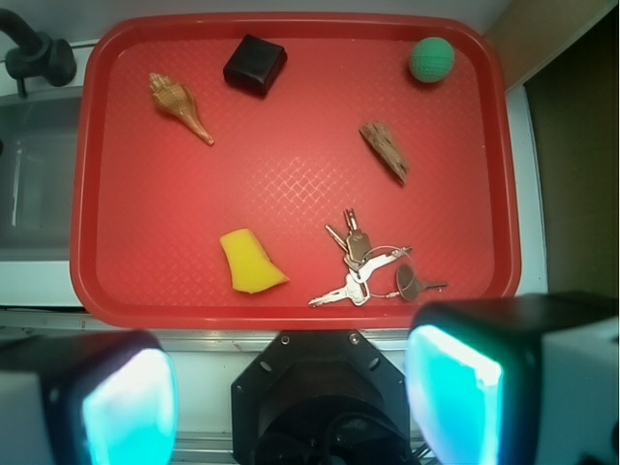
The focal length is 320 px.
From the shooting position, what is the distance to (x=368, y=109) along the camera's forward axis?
0.306 metres

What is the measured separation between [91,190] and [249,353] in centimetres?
20.9

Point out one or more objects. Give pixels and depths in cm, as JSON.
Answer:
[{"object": "keys", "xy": [373, 275], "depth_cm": 28.7}, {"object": "sponge", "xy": [250, 261], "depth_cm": 25.9}]

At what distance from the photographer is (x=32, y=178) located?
30.1 centimetres

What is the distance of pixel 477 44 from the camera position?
12.08 inches

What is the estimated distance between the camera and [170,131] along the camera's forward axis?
0.301 meters

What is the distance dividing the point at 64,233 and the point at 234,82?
0.219m

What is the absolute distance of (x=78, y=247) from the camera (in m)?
0.278

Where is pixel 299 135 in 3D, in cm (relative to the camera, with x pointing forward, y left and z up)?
(30.2, -0.5, 9.7)

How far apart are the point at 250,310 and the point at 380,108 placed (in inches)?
8.94

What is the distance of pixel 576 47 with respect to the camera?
248 millimetres

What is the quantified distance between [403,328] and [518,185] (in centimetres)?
18.8

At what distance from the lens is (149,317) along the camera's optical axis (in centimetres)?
26.9

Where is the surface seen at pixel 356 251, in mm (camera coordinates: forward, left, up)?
(285, -56, -13)

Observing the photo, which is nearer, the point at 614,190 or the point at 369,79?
the point at 614,190

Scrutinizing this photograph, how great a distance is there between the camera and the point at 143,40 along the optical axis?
0.305 meters
